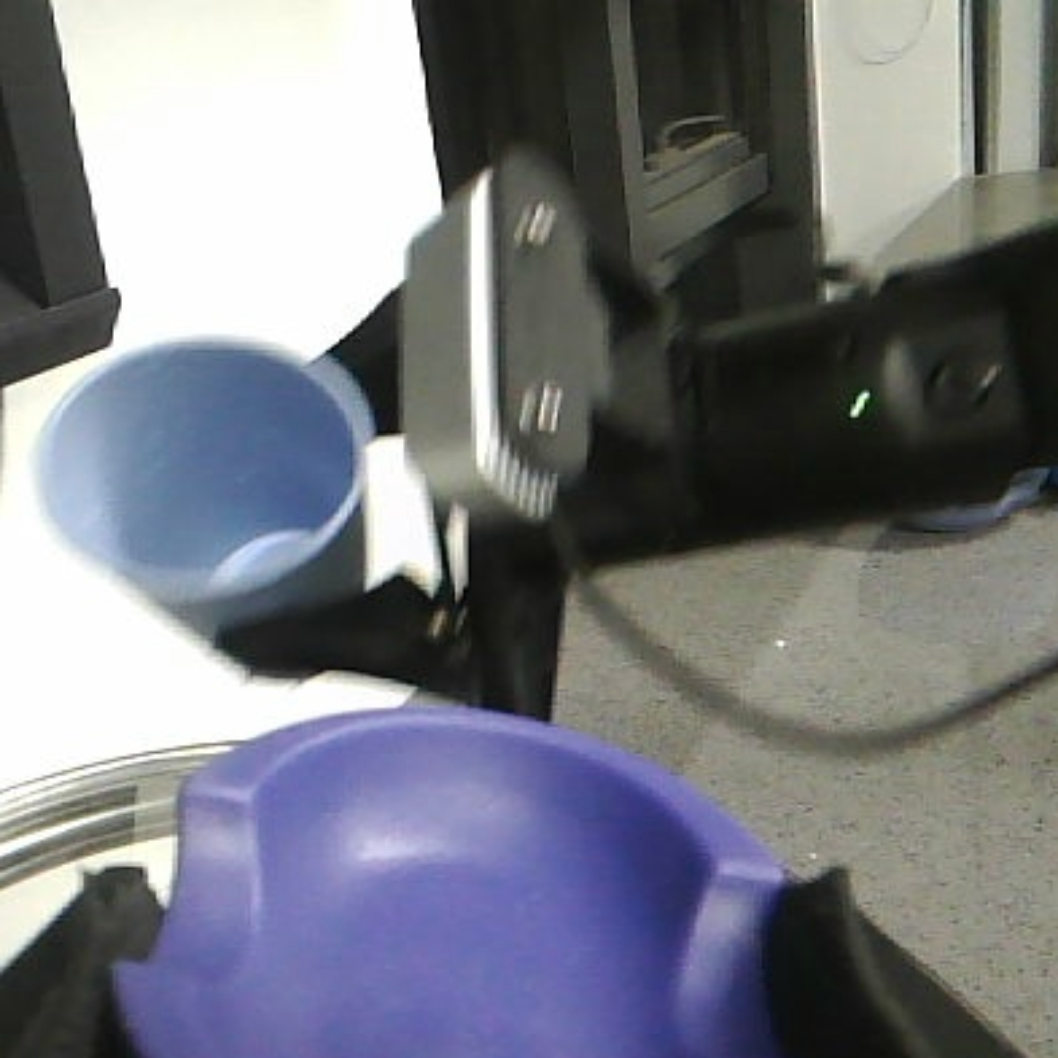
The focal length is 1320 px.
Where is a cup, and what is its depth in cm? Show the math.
Location: (197, 464)
Edges: (194, 627), (212, 340)
Span in pixels = √((212 - 194)² + (627 - 340)²) = 288 px
True span ≈ 7.9 cm
Depth = focal length · true span / span in pixels = 1320 · 7.9 / 288 = 36.2 cm
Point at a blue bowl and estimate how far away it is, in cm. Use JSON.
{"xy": [450, 994], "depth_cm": 11.6}
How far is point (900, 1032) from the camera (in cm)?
9.9
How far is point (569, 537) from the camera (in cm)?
32.1
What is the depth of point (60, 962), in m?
0.102
